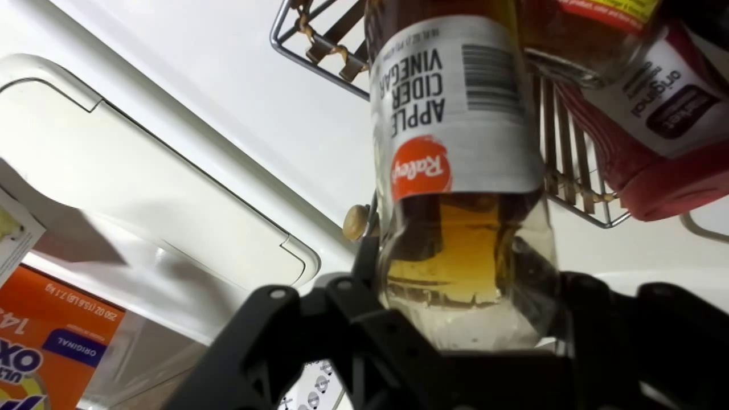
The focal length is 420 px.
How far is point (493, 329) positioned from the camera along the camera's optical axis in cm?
12.0

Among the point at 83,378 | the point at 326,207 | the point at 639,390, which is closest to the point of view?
the point at 639,390

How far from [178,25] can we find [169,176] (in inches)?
5.41

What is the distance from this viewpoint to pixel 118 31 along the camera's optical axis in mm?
303

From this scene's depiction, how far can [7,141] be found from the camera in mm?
352

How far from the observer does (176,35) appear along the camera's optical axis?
0.993ft

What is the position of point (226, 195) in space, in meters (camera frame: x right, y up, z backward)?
(-0.133, 0.011, -0.396)

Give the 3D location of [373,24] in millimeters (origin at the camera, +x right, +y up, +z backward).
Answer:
(2, 73, -166)

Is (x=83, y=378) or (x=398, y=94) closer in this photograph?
(x=398, y=94)

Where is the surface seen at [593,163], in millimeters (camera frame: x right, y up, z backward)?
(156, 30, -287)

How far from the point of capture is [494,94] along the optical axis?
13.2 cm

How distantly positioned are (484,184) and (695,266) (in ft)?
0.981

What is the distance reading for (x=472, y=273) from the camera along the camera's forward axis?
12.0 cm

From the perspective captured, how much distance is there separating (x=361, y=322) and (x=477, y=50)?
0.307ft

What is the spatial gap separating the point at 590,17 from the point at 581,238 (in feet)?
0.768

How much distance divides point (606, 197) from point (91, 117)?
0.396m

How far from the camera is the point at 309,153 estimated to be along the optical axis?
367 mm

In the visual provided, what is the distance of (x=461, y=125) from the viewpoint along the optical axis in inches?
5.05

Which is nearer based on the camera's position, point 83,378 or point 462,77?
point 462,77

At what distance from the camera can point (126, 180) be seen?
1.252ft

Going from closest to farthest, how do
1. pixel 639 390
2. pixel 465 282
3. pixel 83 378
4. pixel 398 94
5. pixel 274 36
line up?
pixel 639 390 → pixel 465 282 → pixel 398 94 → pixel 274 36 → pixel 83 378

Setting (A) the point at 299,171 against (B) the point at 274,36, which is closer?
(B) the point at 274,36

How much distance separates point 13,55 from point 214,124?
0.485ft
